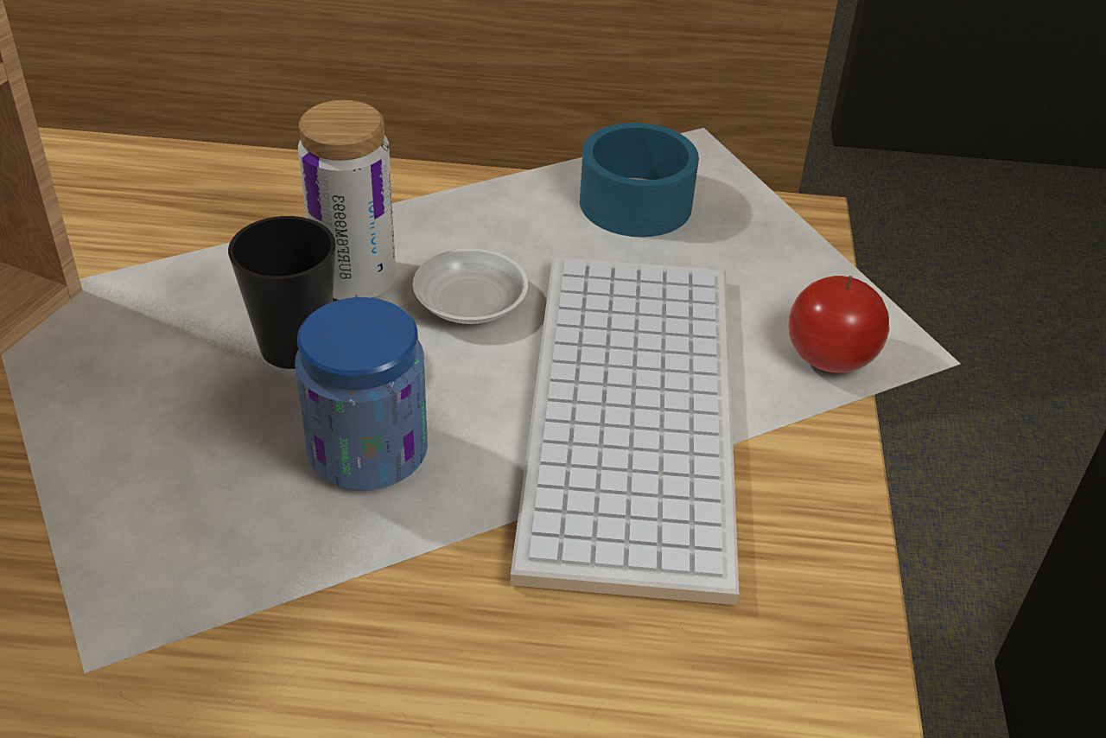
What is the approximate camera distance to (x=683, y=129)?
53.23 inches

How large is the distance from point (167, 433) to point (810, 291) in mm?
435

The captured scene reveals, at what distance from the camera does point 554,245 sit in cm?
95.8

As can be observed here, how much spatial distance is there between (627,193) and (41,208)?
41.8 cm

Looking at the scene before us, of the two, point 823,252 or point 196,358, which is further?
point 823,252

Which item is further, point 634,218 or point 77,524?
point 634,218

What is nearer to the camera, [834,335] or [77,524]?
[77,524]

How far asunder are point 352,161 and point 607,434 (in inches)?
9.72

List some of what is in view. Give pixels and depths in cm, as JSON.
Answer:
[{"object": "keyboard", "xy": [631, 436], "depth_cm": 78.7}, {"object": "jar", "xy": [350, 193], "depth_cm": 82.8}]

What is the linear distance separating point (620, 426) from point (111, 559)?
31.7 centimetres

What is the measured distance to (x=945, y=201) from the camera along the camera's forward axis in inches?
84.53

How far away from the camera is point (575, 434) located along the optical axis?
782 mm

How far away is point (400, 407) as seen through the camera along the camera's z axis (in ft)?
2.369

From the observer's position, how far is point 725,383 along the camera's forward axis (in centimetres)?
82.8

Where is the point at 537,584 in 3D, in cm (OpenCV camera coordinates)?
(-0.9, 12.4, 70.8)

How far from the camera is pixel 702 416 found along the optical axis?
79.8 cm

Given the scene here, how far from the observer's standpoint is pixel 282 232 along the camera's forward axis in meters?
0.831

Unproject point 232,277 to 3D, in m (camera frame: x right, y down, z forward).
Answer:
(-0.236, -0.067, 0.913)
